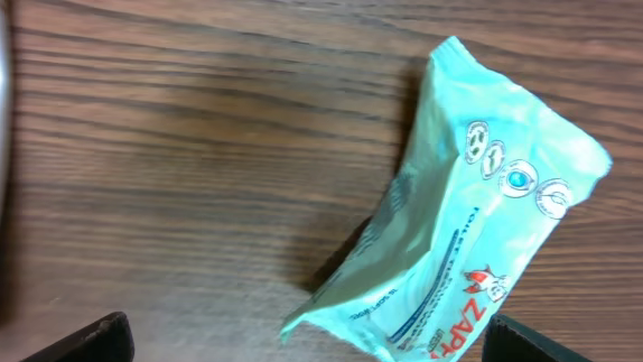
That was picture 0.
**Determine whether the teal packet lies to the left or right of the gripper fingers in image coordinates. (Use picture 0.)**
right

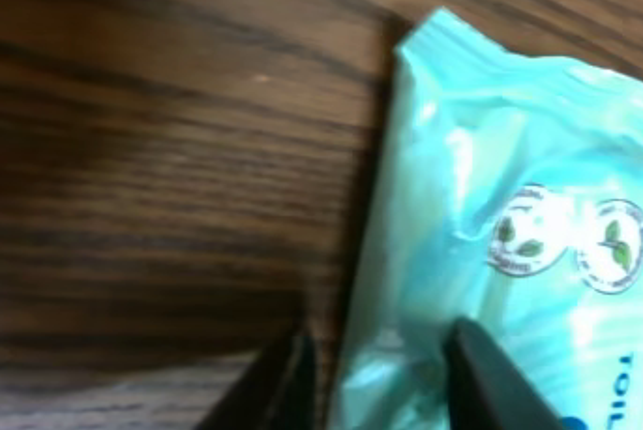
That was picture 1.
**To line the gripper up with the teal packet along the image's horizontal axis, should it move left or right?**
right

